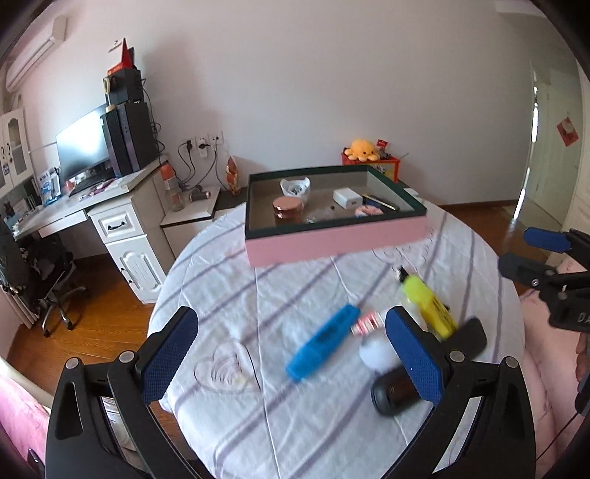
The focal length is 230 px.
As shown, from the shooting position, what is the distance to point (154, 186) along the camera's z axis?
1.02 meters

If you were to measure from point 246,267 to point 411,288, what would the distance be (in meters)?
0.22

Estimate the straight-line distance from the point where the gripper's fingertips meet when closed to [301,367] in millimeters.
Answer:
92

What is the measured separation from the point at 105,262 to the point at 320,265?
2.10 meters

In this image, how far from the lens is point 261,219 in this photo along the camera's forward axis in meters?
0.42

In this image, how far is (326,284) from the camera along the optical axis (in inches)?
11.12

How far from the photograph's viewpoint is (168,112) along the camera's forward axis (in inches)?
42.00

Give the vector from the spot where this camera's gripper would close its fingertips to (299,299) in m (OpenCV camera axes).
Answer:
(0.012, 0.033, 0.136)

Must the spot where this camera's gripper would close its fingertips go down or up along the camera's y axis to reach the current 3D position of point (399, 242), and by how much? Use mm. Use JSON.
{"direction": "up", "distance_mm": 35}

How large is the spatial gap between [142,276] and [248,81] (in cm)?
125.5

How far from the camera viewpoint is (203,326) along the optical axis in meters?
0.24

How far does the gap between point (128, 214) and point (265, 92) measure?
0.99 meters

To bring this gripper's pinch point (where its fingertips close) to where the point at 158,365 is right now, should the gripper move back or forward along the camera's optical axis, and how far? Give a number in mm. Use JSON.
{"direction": "back", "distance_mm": 64}

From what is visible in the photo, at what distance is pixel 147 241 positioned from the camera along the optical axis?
938mm

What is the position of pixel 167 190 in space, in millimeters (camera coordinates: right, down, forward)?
(-652, -278, 1071)

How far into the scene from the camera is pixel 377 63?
1044 millimetres

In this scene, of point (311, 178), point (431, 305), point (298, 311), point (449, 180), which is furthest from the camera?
point (449, 180)

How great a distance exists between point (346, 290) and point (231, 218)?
27.2cm

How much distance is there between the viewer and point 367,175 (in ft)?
1.67

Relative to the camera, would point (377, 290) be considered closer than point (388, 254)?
Yes

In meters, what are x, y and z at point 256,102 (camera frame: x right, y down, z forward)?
(-0.193, -0.823, 1.140)

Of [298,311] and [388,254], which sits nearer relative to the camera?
[298,311]

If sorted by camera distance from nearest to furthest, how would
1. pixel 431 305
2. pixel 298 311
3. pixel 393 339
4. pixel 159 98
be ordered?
pixel 393 339, pixel 431 305, pixel 298 311, pixel 159 98

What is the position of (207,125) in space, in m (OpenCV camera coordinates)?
(-0.493, -0.702, 1.167)

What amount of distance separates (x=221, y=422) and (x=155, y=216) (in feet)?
3.68

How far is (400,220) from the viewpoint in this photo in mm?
309

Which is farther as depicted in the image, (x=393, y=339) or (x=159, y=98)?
(x=159, y=98)
